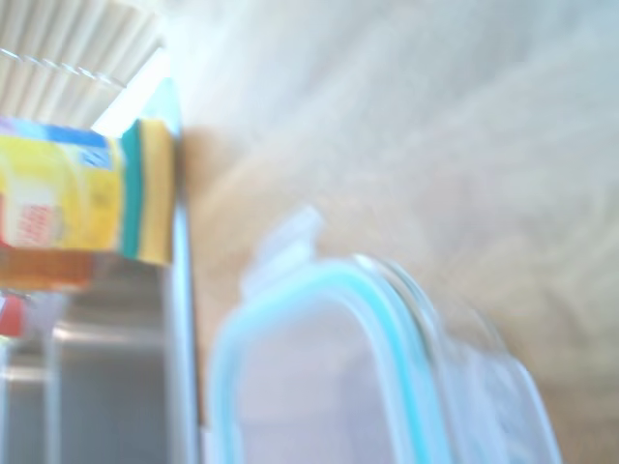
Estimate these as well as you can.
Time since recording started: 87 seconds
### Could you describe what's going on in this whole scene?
This is a blurry view of a wood-toned surface beside what looks like a stainless steel sink. A clear container with a turquoise-edged lid stands on the surface, and a yellow item with a colourful label is at the left. Nothing else is clearly recognisable because of the blur.

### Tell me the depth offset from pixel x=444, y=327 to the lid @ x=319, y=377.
around 61 mm

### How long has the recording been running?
87 seconds

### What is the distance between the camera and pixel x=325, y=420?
around 284 mm

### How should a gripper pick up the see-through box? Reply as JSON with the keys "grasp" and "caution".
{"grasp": "hold the body firmly from opposite sides", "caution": "don't lift by the lid or its clip, and grip gently in case it is glass"}

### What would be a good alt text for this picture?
Blurry photo of a clear food container on a wooden-looking counter next to a metal basin.

